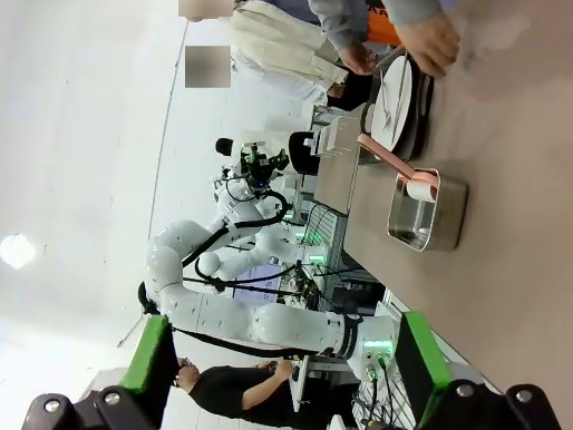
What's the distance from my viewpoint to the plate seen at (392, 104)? About 0.93 meters.
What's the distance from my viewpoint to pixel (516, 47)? About 0.46 meters.
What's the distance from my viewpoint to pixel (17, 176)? About 4.13 meters.
